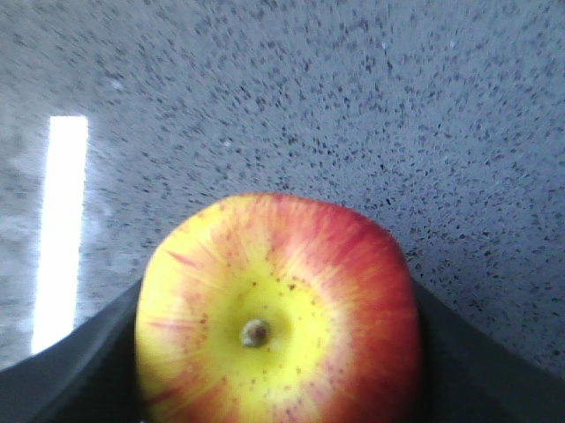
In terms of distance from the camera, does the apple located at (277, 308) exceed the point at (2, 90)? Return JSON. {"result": false}
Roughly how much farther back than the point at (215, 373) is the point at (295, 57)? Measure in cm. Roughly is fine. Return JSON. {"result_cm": 13}
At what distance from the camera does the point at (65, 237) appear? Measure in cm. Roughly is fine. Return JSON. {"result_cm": 21}
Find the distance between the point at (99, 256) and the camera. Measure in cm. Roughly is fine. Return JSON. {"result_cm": 21}
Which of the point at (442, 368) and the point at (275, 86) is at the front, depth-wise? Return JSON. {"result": "point at (442, 368)"}
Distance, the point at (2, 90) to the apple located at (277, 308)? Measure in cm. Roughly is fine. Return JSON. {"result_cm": 21}
